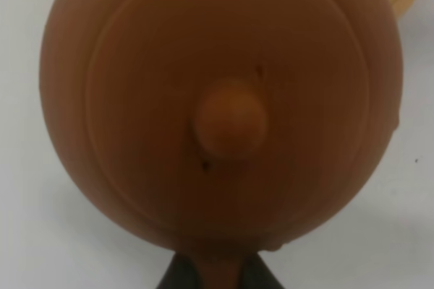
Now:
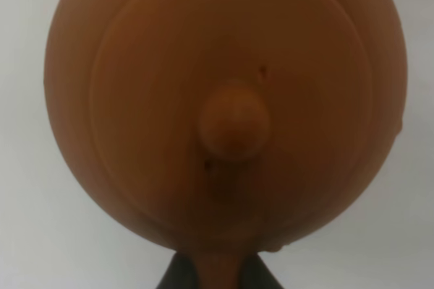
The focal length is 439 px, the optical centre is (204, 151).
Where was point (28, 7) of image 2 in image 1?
out of view
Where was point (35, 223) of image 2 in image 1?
out of view
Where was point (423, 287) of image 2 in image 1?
out of view
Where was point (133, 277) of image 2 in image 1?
out of view
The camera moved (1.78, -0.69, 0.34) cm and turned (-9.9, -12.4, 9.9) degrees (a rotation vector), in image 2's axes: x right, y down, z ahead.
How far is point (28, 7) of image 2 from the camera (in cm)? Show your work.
Same point in image 1: out of view, so can't triangulate
Estimated depth: about 21.8 cm
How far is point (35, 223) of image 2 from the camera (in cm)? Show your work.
Same point in image 1: out of view, so can't triangulate
Estimated depth: about 27.1 cm
